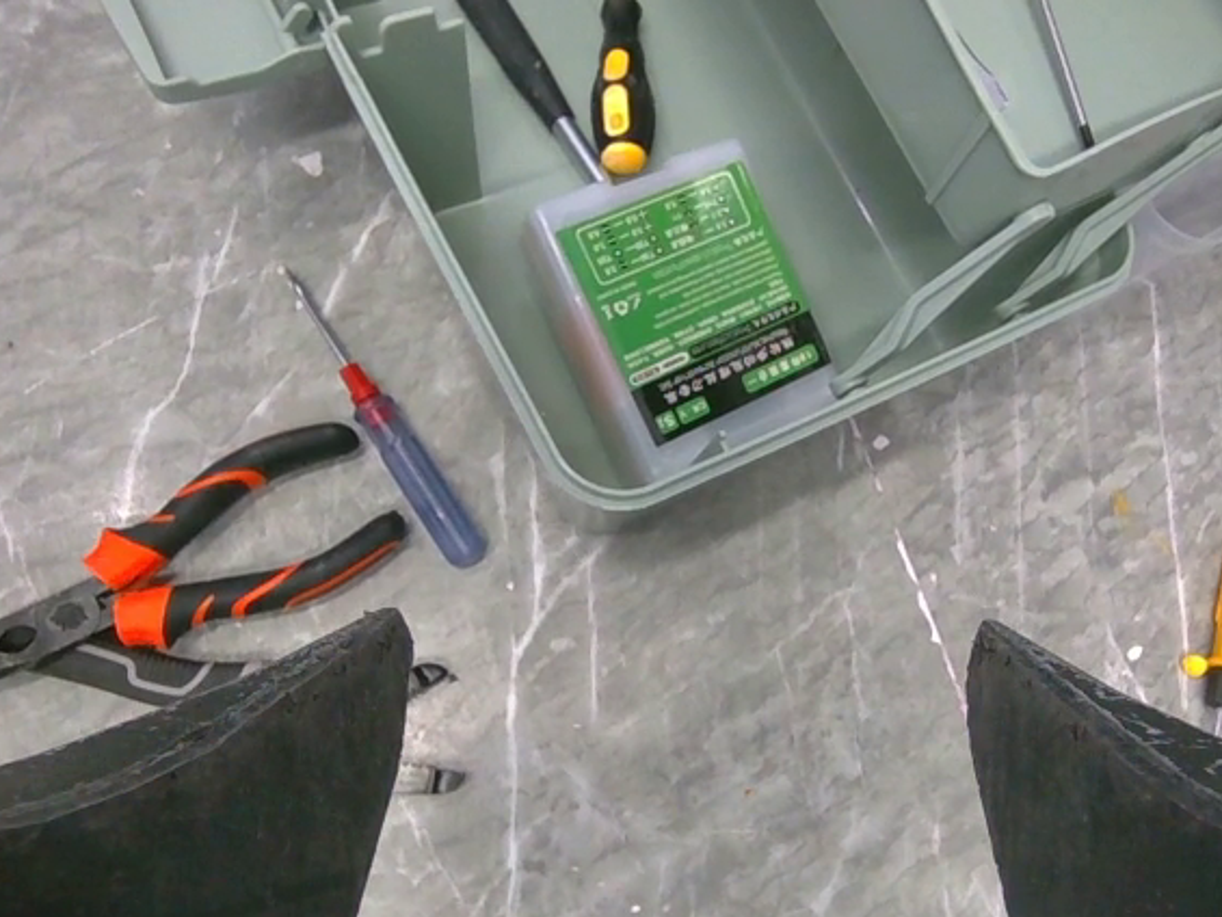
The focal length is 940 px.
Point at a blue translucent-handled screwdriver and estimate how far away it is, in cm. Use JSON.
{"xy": [427, 487], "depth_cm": 34.4}
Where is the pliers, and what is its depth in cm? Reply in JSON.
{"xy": [89, 636], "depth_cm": 30.5}
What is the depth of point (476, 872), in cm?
32.6
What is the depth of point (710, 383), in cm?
33.0
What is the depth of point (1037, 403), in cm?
42.0
